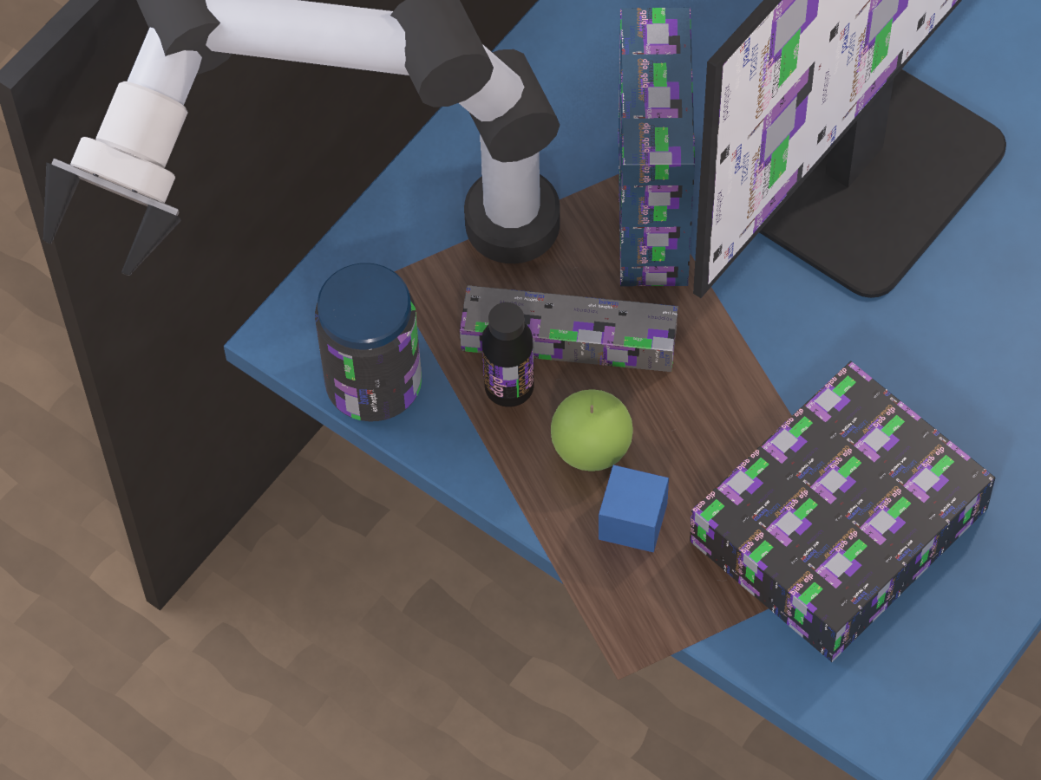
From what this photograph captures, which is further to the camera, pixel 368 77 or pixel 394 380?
pixel 368 77

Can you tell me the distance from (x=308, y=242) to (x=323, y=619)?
45.8cm

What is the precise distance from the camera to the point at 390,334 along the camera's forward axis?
99.98 inches

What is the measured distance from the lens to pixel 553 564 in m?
2.585

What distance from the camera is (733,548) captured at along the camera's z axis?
8.296ft

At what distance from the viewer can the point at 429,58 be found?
7.987 ft

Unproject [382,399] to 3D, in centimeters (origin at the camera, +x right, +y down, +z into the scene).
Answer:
(-11.8, 0.9, 261.8)

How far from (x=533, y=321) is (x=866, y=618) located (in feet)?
1.286

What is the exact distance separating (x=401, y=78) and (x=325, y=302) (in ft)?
2.244

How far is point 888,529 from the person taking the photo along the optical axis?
2.528m

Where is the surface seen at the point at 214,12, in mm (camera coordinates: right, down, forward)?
(-250, -308, 2501)

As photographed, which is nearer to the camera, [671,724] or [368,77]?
[368,77]

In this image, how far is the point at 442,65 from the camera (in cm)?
243.1

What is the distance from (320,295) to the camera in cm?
255.7

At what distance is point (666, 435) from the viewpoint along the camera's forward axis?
264.3 cm

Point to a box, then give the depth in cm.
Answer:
[579, 328], 265.2 cm

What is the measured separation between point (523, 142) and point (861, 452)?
0.385 metres

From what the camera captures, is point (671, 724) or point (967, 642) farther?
point (671, 724)
